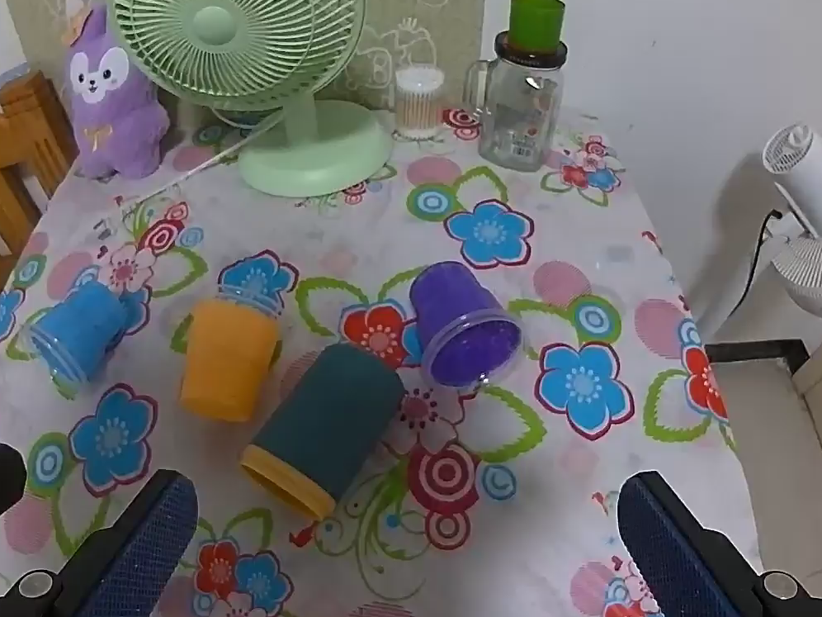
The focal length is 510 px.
Which way should the wrist shift in the image, right or left, to go from hovering above the blue cup at 73,337 to hovering above the purple cup at 467,334?
A: left
B: right
Answer: B
Switching this landscape shot to portrait by rotating it 90 degrees to the left, is the purple cup at 467,334 above or below the blue cup at 73,337?
A: below
B: above
Answer: B
Pulling the orange cup at 233,329 to centre it in the picture: is the leading edge its right or left side?
A: right
B: left
Answer: A
